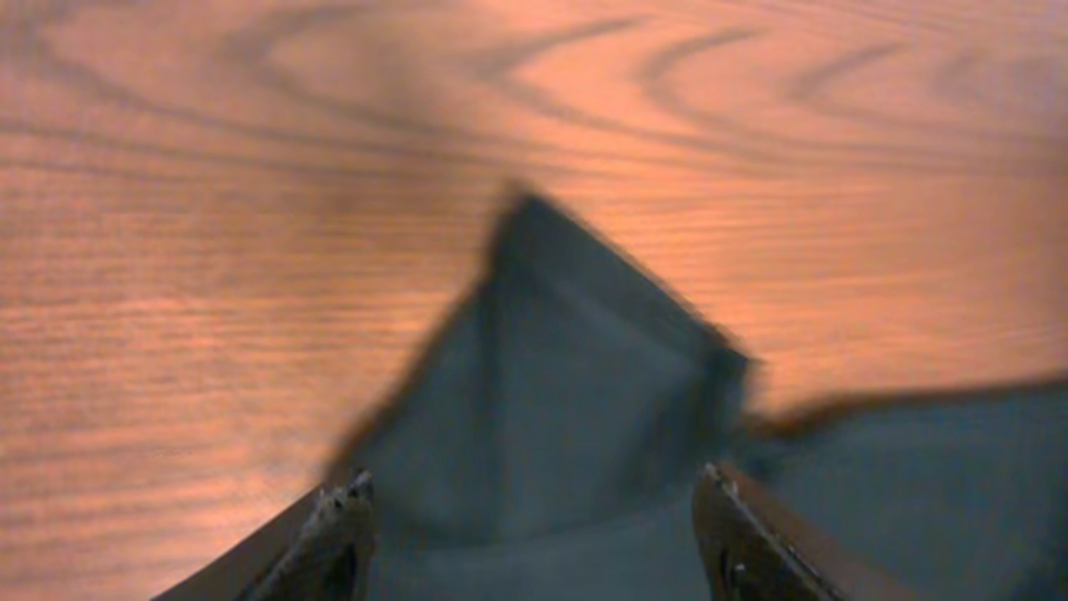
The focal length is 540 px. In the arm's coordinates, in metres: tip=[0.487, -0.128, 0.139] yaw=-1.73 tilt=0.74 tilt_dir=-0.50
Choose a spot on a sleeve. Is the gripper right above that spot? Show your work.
Sleeve: pixel (568, 384)
Spot straight below the gripper: (433, 456)
Offset right in the picture ≈ 0.059 m
Offset up in the picture ≈ 0.032 m
Picture right, in the arm's axes = (cos(yaw), sin(yaw)) = (cos(-1.73), sin(-1.73)) = (-0.159, -0.987)
Picture up, in the arm's axes = (-sin(yaw), cos(yaw)) = (0.987, -0.159)
Move = offset right × picture right + offset up × picture up = 0.059 × (-0.159, -0.987) + 0.032 × (0.987, -0.159) = (0.022, -0.063) m
Target = tip + move = (0.487, -0.128) + (0.022, -0.063) = (0.509, -0.191) m
Distance to move = √(0.022² + (-0.063)²) = 0.067 m
Lined up (within 0.02 m)? 0.067 ≥ 0.02, so no
